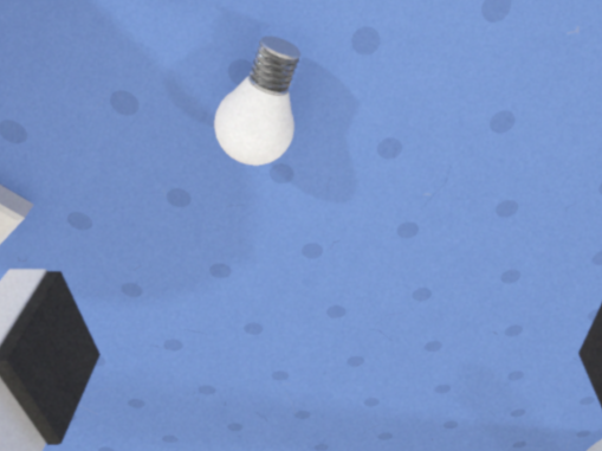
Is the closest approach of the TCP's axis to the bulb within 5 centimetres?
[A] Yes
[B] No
A
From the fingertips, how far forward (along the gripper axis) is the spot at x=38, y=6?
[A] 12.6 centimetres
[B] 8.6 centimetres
B
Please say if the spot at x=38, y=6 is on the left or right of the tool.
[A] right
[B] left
B
